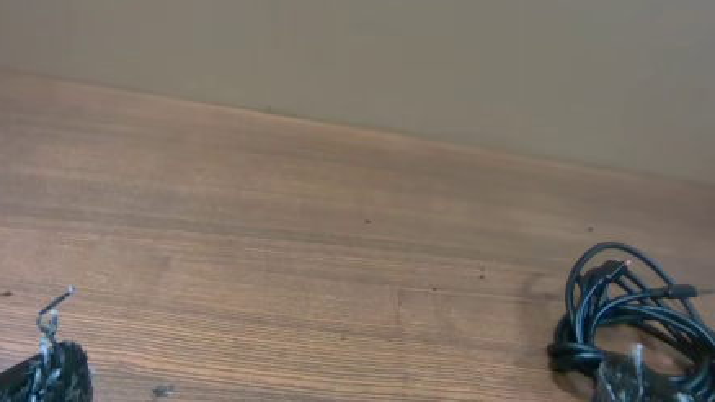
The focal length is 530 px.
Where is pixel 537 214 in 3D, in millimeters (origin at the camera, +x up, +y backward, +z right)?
(-14, -527, 179)

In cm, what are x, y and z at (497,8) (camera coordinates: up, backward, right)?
(20.7, -56.7, 15.0)

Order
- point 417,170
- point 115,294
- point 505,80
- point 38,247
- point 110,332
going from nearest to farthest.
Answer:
1. point 110,332
2. point 115,294
3. point 38,247
4. point 417,170
5. point 505,80

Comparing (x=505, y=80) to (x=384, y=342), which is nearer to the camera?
(x=384, y=342)

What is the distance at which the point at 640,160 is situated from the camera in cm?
66.7

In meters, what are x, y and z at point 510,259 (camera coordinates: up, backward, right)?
(-0.049, -0.452, 0.129)

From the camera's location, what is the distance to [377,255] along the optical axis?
1.377ft

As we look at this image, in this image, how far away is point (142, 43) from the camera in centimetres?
57.3

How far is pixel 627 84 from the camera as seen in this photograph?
61.4cm

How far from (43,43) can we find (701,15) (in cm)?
72.2

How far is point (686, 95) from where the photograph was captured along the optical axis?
2.046 ft

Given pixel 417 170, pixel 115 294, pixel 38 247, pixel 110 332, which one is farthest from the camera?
pixel 417 170

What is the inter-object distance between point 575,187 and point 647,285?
17.3 cm

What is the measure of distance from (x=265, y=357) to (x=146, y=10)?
16.44 inches

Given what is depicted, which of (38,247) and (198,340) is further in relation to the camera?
(38,247)

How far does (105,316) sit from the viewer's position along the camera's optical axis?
1.030ft

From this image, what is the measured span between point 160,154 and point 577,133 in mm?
478

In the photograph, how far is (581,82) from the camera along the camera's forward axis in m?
0.61

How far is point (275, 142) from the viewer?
549 mm

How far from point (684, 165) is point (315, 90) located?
1.561 feet

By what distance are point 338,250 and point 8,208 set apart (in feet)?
0.80

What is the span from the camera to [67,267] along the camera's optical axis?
0.34 meters

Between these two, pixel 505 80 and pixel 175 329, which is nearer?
pixel 175 329
